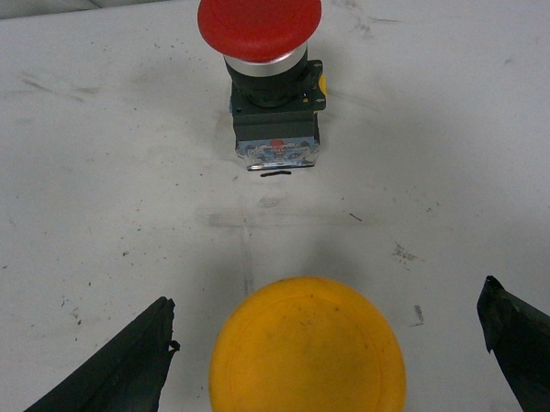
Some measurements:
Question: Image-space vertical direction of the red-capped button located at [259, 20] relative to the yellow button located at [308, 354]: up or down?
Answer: up

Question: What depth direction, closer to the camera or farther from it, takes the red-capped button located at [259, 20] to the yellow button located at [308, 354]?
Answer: closer

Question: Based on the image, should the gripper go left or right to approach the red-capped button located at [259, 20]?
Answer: left

